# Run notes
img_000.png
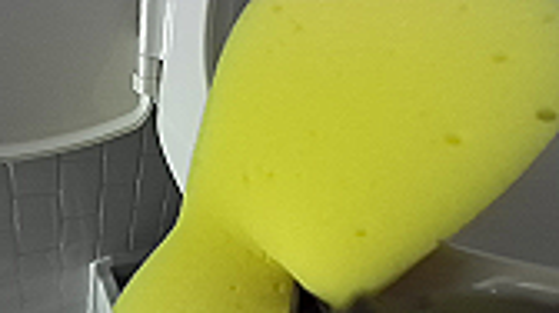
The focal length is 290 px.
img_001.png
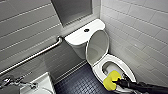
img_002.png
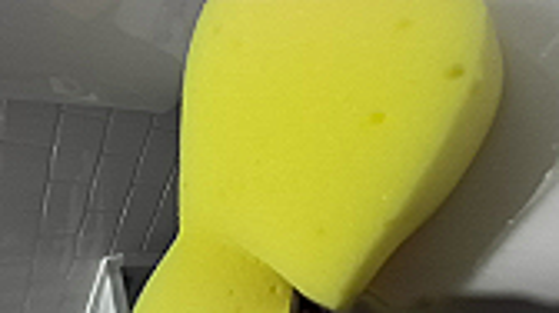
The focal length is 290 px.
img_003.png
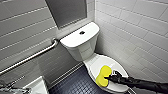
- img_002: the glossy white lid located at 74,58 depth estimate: 13.3 inches.
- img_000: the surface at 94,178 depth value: 25.8 inches.
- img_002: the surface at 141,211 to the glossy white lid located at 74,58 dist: 18.9 inches.
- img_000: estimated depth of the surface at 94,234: 29.0 inches.
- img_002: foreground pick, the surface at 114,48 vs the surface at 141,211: The surface at 114,48.
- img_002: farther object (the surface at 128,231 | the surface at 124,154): The surface at 128,231.
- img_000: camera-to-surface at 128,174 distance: 27.7 inches.
